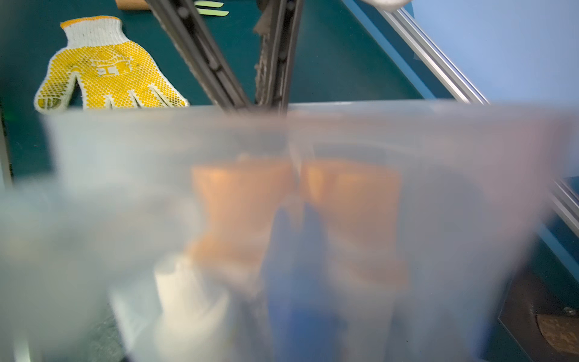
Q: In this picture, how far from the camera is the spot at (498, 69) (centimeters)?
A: 40.3
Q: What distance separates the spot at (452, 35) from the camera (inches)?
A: 17.3
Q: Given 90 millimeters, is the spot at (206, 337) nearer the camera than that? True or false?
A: False.
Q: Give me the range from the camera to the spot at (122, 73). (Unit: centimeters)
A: 30.5
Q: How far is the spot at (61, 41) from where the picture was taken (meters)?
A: 0.307
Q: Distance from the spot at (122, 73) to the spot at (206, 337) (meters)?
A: 0.350
